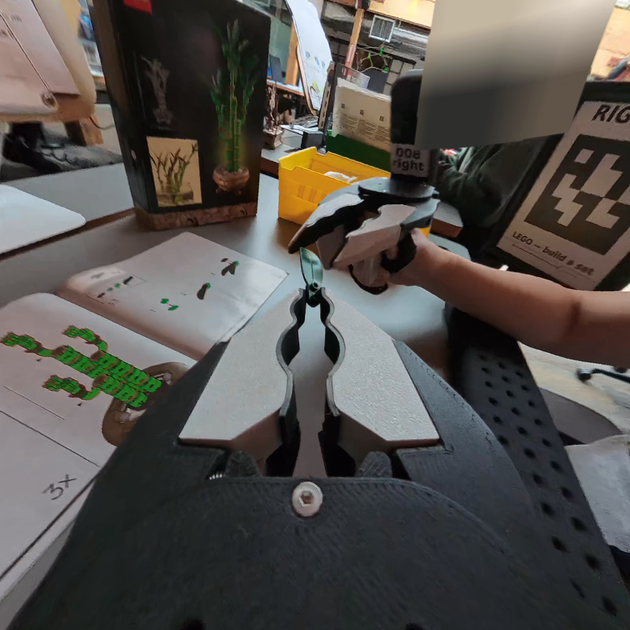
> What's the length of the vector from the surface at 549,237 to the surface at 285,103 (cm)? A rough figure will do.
529
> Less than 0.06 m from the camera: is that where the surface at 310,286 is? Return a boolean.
false
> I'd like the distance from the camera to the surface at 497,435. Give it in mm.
236
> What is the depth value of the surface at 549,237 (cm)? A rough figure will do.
51
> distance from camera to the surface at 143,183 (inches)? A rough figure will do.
14
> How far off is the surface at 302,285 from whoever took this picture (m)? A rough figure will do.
0.38
